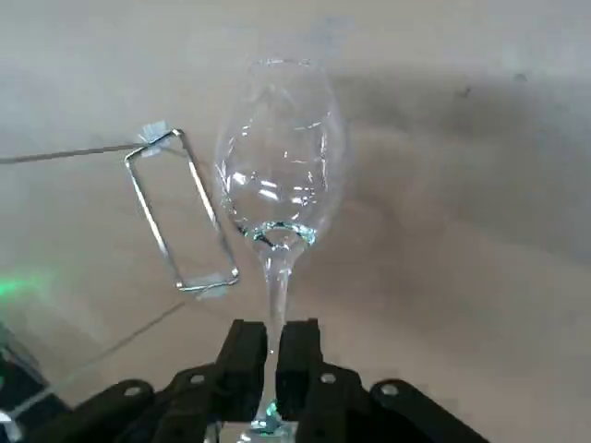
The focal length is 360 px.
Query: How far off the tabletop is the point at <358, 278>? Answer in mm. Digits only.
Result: 0
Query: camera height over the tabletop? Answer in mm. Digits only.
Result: 303
